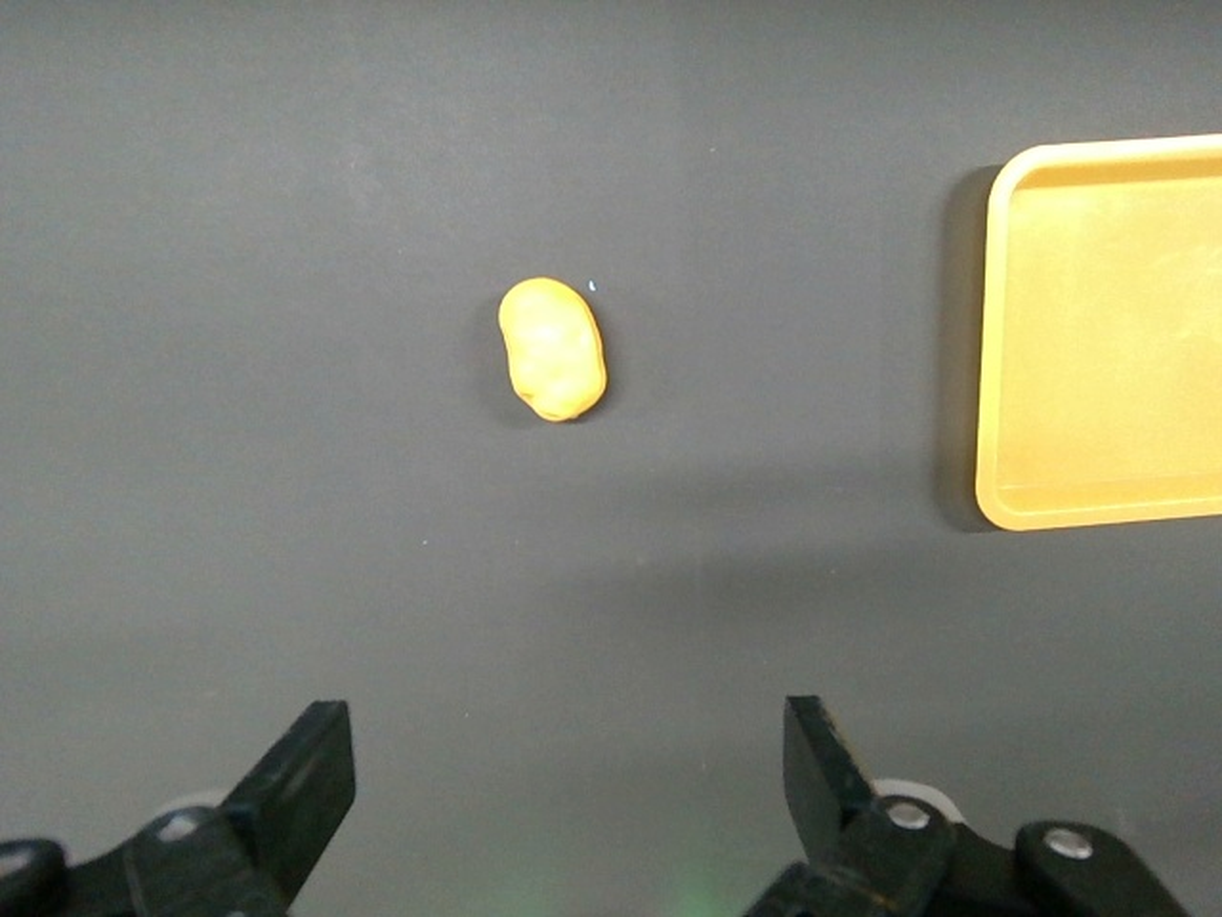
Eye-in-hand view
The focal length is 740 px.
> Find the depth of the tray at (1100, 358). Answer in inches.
Estimated at 21.0 in.
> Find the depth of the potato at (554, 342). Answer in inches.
Estimated at 18.4 in.
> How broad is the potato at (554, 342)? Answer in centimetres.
About 6.0 cm across.
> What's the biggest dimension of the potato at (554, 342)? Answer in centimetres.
Somewhere around 9.3 cm.
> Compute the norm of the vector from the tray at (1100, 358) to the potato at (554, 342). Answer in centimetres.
~39.7 cm
